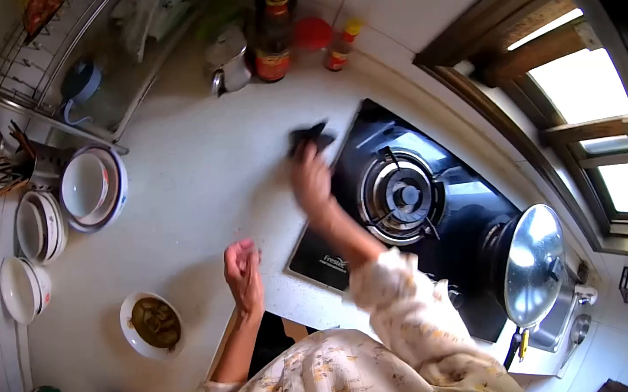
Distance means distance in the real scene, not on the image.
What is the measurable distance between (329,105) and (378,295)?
15.87 inches

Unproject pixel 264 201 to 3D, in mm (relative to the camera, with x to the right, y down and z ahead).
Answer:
(-96, 10, 519)

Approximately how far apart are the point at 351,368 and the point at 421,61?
0.54m

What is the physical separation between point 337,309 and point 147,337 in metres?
0.43

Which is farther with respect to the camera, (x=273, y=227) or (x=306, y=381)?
(x=273, y=227)

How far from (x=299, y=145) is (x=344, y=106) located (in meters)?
0.14

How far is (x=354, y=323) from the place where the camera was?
547mm

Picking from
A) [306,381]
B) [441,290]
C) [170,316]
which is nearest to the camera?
[306,381]

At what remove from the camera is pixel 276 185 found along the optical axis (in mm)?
522

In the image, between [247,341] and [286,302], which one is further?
[286,302]

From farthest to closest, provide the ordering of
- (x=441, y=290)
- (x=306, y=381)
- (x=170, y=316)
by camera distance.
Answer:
(x=170, y=316)
(x=441, y=290)
(x=306, y=381)

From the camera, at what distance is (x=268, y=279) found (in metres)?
0.52

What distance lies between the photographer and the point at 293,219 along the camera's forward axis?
530 millimetres

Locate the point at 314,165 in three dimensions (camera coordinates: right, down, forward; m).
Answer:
(0.002, -0.054, 0.483)

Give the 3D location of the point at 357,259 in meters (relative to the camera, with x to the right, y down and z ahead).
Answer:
(0.064, 0.091, 0.378)

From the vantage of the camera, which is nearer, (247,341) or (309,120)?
(247,341)

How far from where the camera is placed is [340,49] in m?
0.49

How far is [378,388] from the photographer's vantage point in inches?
8.00

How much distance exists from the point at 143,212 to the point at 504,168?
3.043 feet

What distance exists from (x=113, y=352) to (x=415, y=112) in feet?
3.04

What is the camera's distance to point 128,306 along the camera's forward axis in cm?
42.3

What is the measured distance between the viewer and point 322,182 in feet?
1.54

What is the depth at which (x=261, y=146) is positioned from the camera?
20.57 inches
